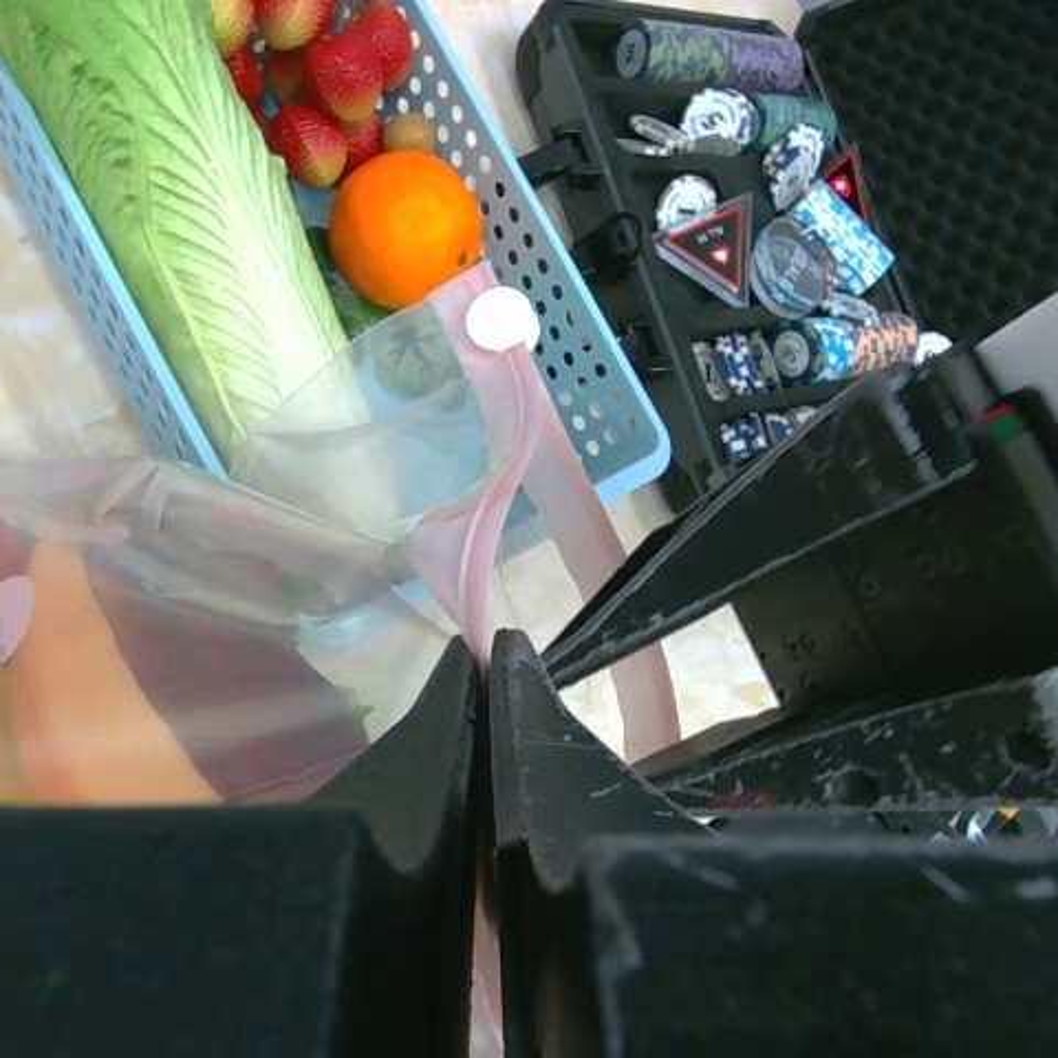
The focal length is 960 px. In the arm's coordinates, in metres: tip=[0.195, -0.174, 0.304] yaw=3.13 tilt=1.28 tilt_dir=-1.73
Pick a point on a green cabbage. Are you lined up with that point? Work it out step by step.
Green cabbage: at (181, 177)
Spot straight below the gripper: (183, 806)
Offset right in the image ~ -0.045 m
Offset up in the image ~ 0.210 m
Image right, in the arm's axes = (cos(yaw), sin(yaw)) = (cos(3.13), sin(3.13)) = (-1.000, 0.012)
Image up, in the arm's axes = (-sin(yaw), cos(yaw)) = (-0.012, -1.000)
Move = offset right * image right + offset up * image up = -0.045 * (-1.000, 0.012) + 0.210 * (-0.012, -1.000) = (0.042, -0.211) m
Target = tip + move = (0.195, -0.174) + (0.042, -0.211) = (0.237, -0.385) m
Distance to move = sqrt(0.042**2 + (-0.211)**2) = 0.215 m
Lined up (within 0.02 m)? 0.215 >= 0.02, so no
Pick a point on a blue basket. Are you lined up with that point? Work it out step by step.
Blue basket: at (602, 402)
Spot straight below the gripper: (183, 806)
Offset right in the image ~ 0.168 m
Offset up in the image ~ 0.195 m
Image right, in the arm's axes = (cos(yaw), sin(yaw)) = (cos(3.13), sin(3.13)) = (-1.000, 0.012)
Image up, in the arm's axes = (-sin(yaw), cos(yaw)) = (-0.012, -1.000)
Move = offset right * image right + offset up * image up = 0.168 * (-1.000, 0.012) + 0.195 * (-0.012, -1.000) = (-0.170, -0.193) m
Target = tip + move = (0.195, -0.174) + (-0.170, -0.193) = (0.025, -0.367) m
Distance to move = sqrt((-0.170)**2 + (-0.193)**2) = 0.257 m
Lined up (within 0.02 m)? 0.257 >= 0.02, so no
